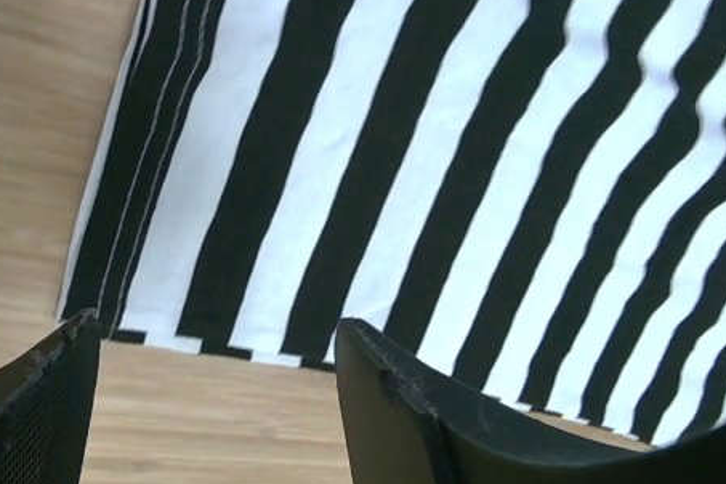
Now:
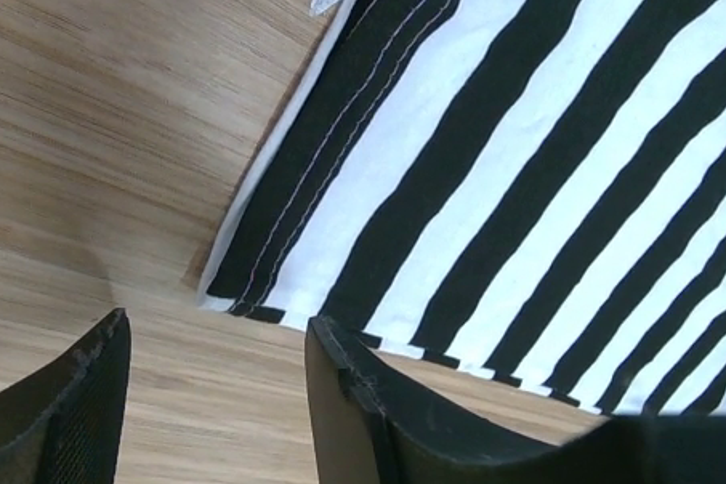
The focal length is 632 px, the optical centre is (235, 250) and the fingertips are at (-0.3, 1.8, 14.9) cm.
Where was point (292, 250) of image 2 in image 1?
[134, 276]
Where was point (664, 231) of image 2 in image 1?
[521, 221]
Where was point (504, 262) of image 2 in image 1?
[355, 267]
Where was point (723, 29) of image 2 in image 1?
[487, 38]
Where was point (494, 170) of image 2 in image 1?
[311, 186]
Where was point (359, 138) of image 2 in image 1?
[166, 174]
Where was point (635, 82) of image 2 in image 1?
[425, 92]
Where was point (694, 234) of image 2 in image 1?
[558, 220]
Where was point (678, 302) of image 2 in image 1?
[573, 286]
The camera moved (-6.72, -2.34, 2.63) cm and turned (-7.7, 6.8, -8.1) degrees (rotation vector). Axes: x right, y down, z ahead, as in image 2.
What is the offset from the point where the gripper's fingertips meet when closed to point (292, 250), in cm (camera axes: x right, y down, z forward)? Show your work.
Match in image 1: (134, 276)
Lens distortion: small
Without the rotation = (134, 276) rotated by (7.7, -6.8, 8.1) degrees = (58, 170)
Disparity in x = 58 − 292 = -234 px
Pixels from centre = 58 − 235 = -177 px
Depth = (focal length × move right − pixels from centre × move ahead) ÷ disparity = (632 × (-6.72) − (-177) × 2.63) ÷ (-234) = (-4247.04 − (-465.51)) ÷ (-234) = -3781.53 ÷ (-234) = 16.2 cm
Right of the camera = (x − centre x) × depth ÷ focal length = (292 − 235) × 16.2 ÷ 632 = 1.5 cm
Down from the camera = (y − centre y) × depth ÷ focal length = (250 − 250) × 16.2 ÷ 632 = 0.0 cm
Offset = (right, down, depth) − fingertips = (1.5, 0.0, 16.2) − (-0.3, 1.8, 14.9) = (1.8, -1.8, 1.3) cm
Between the fingers? no
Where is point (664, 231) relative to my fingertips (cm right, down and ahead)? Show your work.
Match in image 1: (521, 221)
Lens distortion: small
Without the rotation = (521, 221) rotated by (7.7, -6.8, 8.1) degrees = (445, 173)
Disparity in x = 445 − 664 = -219 px
Pixels from centre = 445 − 235 = 210 px
Depth = (focal length × move right − pixels from centre × move ahead) ÷ disparity = (632 × (-6.72) − 210 × 2.63) ÷ (-219) = (-4247.04 − 552.3) ÷ (-219) = -4799.34 ÷ (-219) = 21.9 cm
Right of the camera ≈ 15.1 cm
Down from the camera ≈ -0.7 cm
Offset = (right, down, depth) − fingertips = (15.1, -0.7, 21.9) − (-0.3, 1.8, 14.9) = (15.4, -2.5, 7.0) cm
Between the fingers? no
